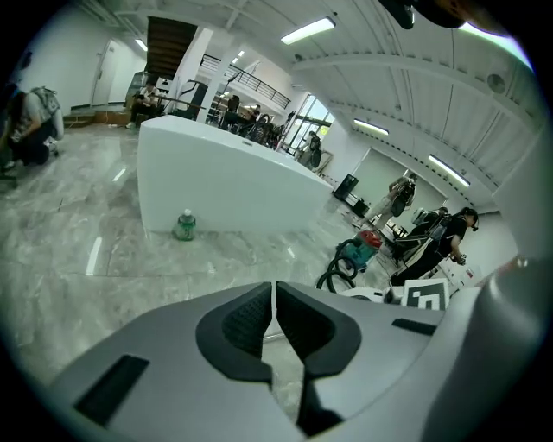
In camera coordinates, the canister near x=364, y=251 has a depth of 126.7 centimetres.
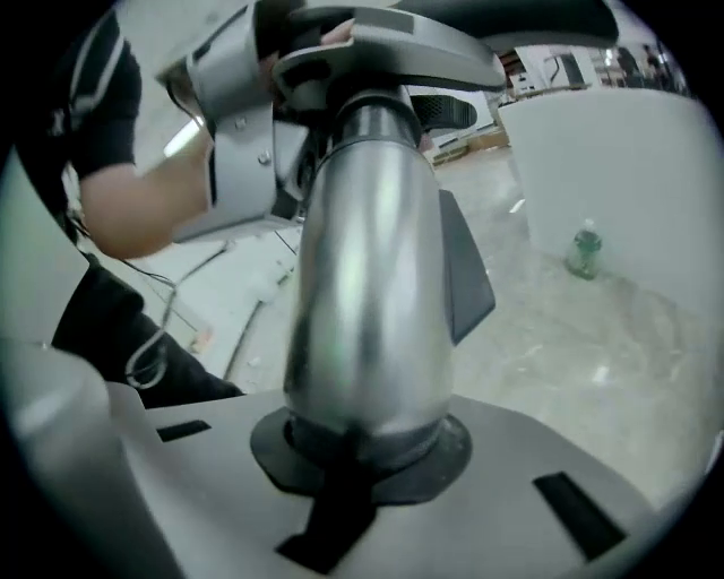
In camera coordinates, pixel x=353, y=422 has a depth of 11.2 centimetres.
